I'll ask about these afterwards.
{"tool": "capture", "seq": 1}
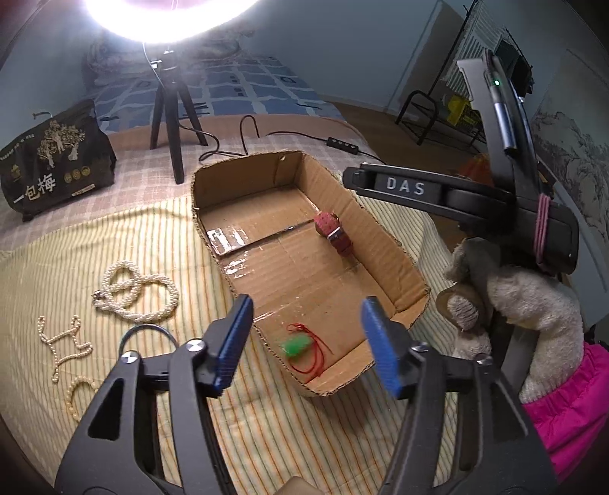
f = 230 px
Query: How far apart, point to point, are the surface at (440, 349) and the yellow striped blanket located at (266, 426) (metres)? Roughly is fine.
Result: Around 0.23m
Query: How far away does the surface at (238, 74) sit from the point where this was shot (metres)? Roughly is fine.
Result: Around 0.75m
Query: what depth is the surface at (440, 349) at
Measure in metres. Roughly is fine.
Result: Around 0.25m
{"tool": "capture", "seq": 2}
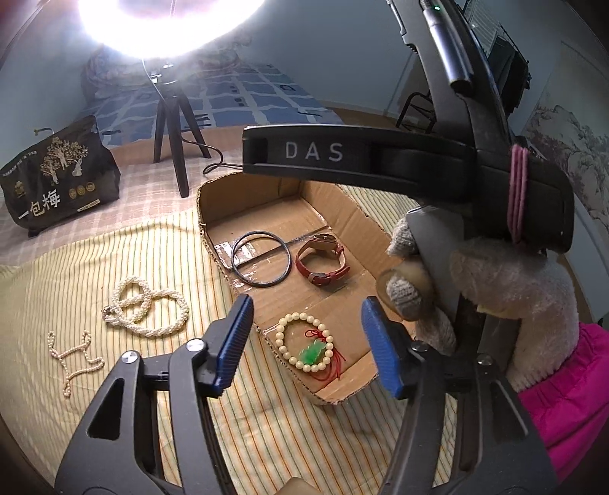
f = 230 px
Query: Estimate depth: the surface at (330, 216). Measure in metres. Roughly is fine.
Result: Around 0.33m
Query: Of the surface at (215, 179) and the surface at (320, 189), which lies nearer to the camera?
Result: The surface at (215, 179)
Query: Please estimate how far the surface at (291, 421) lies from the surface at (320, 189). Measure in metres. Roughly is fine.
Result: Around 0.29m
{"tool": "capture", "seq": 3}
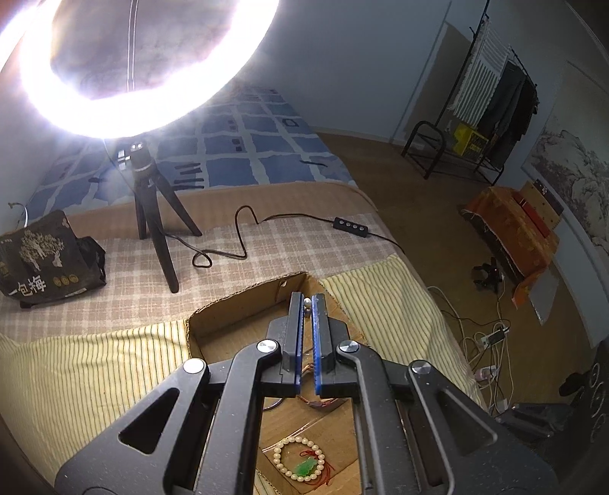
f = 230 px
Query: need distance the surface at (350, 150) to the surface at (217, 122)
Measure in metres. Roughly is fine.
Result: Around 1.09m
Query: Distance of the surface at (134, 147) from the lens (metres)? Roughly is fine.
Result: Around 0.19m
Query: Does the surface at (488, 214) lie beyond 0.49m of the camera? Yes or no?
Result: Yes
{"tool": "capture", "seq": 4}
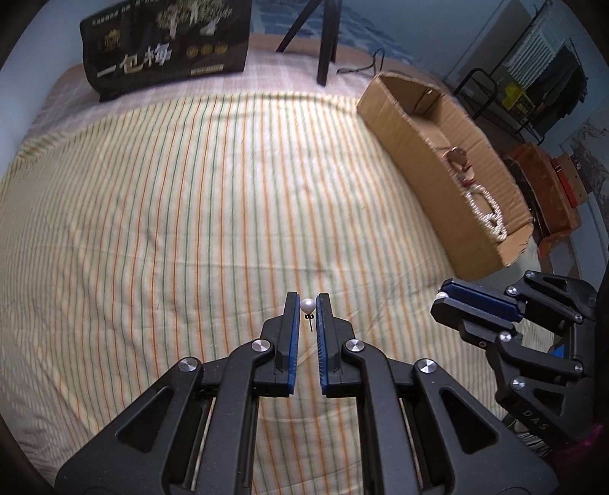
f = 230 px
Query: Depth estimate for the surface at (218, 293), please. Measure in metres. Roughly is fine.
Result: Around 0.16m
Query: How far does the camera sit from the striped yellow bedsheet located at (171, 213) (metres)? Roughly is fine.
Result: Around 0.17m
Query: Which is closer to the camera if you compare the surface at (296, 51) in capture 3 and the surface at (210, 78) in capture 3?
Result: The surface at (210, 78) in capture 3
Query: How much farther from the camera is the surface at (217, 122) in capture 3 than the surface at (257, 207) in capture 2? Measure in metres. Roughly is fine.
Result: 0.39m
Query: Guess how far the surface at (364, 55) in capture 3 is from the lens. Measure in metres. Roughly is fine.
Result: Around 1.23m
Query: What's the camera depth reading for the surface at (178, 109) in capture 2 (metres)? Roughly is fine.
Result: Around 0.26m
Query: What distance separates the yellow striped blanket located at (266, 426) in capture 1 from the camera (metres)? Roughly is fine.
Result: Around 0.16m
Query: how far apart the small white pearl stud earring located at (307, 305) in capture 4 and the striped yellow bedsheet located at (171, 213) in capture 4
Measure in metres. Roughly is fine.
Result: Around 0.13m
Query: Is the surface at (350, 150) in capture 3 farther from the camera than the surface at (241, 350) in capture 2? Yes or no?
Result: Yes
